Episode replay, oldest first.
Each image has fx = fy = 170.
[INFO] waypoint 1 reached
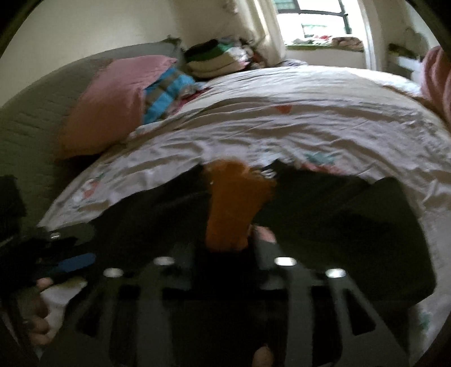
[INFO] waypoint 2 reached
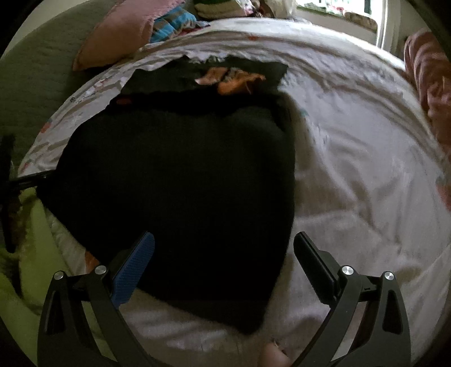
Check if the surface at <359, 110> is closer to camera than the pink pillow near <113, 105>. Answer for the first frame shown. Yes.
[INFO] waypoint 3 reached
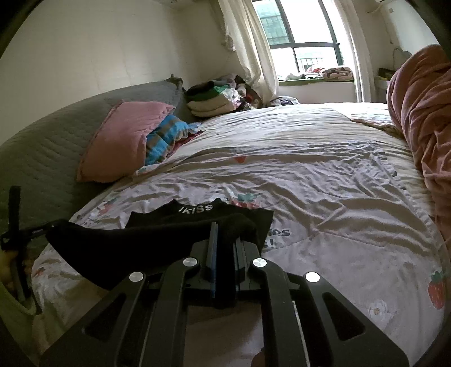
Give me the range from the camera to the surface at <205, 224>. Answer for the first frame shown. Approx. 20.7 cm.
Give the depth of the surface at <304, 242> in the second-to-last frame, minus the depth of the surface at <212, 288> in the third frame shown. 3.0 cm.
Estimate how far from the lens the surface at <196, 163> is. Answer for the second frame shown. Approx. 16.9 cm.
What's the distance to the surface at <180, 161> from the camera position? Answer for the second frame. Approx. 17.3 cm.
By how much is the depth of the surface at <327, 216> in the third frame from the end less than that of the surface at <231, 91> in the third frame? 153.6 cm.
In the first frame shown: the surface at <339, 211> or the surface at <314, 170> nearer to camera The surface at <339, 211>.
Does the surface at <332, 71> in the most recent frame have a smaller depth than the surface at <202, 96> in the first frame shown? No.
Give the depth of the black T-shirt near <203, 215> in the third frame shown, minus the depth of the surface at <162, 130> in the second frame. 20.9 cm.
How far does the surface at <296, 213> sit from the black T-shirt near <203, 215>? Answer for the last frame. Approx. 22.0 cm.
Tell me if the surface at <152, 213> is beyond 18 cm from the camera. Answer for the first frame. Yes.
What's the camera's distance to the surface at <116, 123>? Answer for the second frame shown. Approx. 24.6 cm.
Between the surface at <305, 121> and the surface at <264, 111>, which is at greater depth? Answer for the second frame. The surface at <264, 111>.
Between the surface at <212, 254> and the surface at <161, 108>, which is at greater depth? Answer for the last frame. The surface at <161, 108>.
